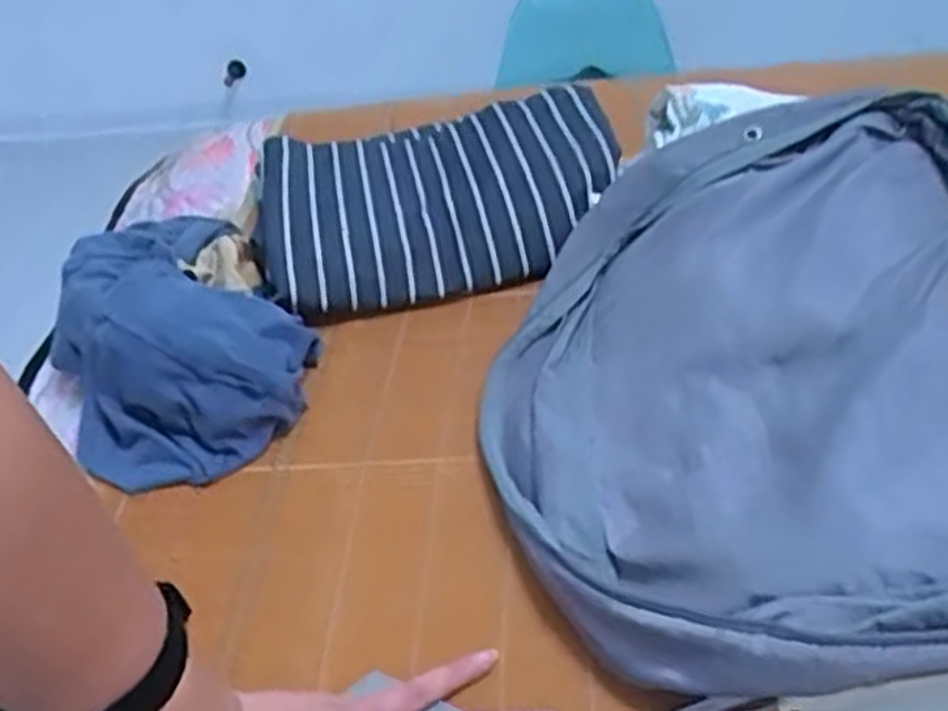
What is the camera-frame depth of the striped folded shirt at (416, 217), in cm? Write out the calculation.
Opposite edges: (255, 228), (619, 161)
Physical span parallel to the image plane ~ 33.3 cm
Span in pixels = sqrt((619 - 255)**2 + (228 - 161)**2) = 370 px
Focal length ~ 950 px
Depth = focal length * physical span / span in pixels = 950 * 33.3 / 370 = 85.5 cm
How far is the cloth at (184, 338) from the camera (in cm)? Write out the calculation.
Opposite edges: (184, 216), (184, 484)
Physical span parallel to the image plane ~ 20.9 cm
Span in pixels = 484 - 216 = 268 px
Depth = focal length * physical span / span in pixels = 950 * 20.9 / 268 = 74.1 cm
